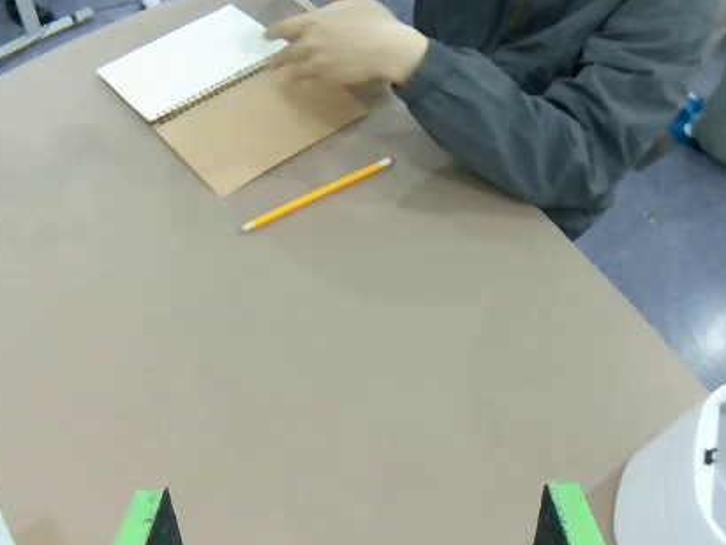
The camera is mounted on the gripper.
Which of the spot at column 679, row 290 or the spot at column 499, row 99 is the shorter distance from the camera?
The spot at column 499, row 99

What distance is the spot at column 200, row 320 from the camera at, in mm?
563 mm

Now find how far the spot at column 87, row 381 is from the spot at column 200, row 320. Give it in mm.
116 mm

Find the depth of the spot at column 87, row 381. Give it in mm.
522 mm

At what distance from the camera does the spot at column 545, row 470 appear, in mm?
507 mm

Estimate the real-world distance between the spot at column 407, row 328 and the spot at column 161, row 357. Give it in mm.
221 mm

